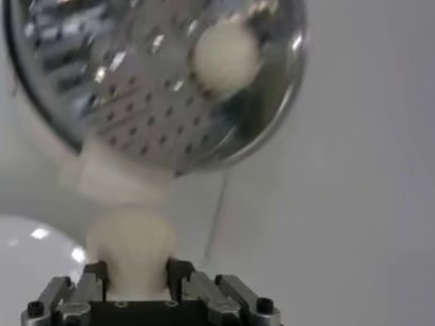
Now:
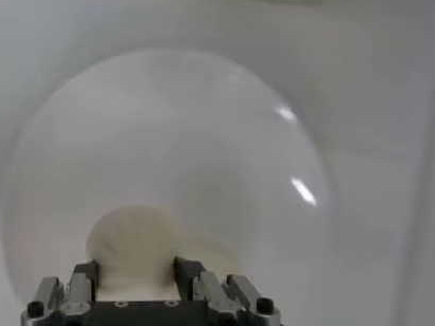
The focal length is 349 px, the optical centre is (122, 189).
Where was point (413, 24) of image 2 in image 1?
[195, 197]
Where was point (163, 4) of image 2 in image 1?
[10, 172]
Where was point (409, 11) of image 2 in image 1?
[193, 188]
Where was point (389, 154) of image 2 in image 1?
hidden
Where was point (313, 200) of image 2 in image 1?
hidden
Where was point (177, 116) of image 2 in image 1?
[10, 259]
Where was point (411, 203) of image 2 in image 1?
hidden
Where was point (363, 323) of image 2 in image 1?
out of view
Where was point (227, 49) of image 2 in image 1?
[57, 208]
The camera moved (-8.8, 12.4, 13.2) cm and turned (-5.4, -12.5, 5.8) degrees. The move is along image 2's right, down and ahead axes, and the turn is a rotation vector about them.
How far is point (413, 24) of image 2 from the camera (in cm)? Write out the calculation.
Same point in image 1: (195, 197)
Lens distortion: small
Corrected for the turn = (195, 197) rotated by (5.4, 12.5, -5.8) degrees = (279, 151)
Parallax in x = 279 - 413 = -134 px
Pixels from centre = 279 - 122 = 157 px
Depth = (focal length * move right - pixels from centre * move ahead) / parallax = (349 * (-8.8) - 157 * 13.2) / (-134) = (-3071.2 - 2072.4) / (-134) = -5143.6 / (-134) = 38.4 cm
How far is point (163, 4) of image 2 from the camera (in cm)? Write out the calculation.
Same point in image 1: (10, 172)
Lens distortion: small
Corrected for the turn = (10, 172) rotated by (5.4, 12.5, -5.8) degrees = (86, 147)
Parallax in y = 147 - 4 = 143 px
Pixels from centre = 147 - 189 = -42 px
Depth = (focal length * move down - pixels from centre * move ahead) / parallax = (349 * 12.4 - (-42) * 13.2) / 143 = (4327.6 - (-554.4)) / 143 = 4882 / 143 = 34.1 cm
